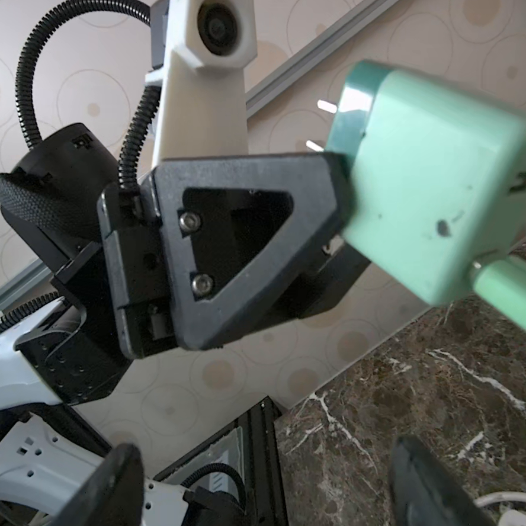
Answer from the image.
breadth of the mint-green cube charger plug at 448,160 - 4.7 cm
camera-to-mint-green cube charger plug at 448,160 distance - 7.8 cm
